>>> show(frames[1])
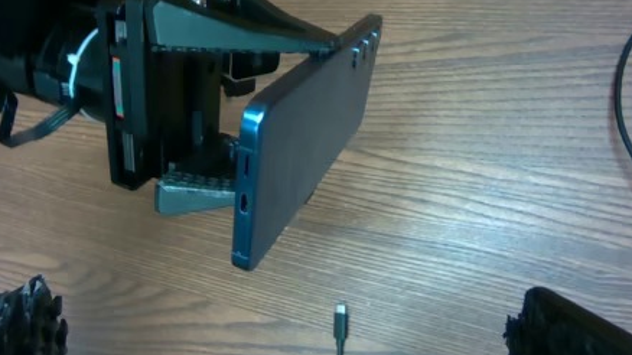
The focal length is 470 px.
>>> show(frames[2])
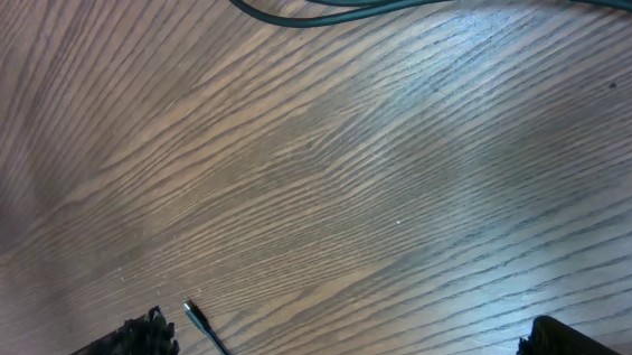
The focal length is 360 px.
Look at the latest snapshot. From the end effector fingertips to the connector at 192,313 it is 28cm.
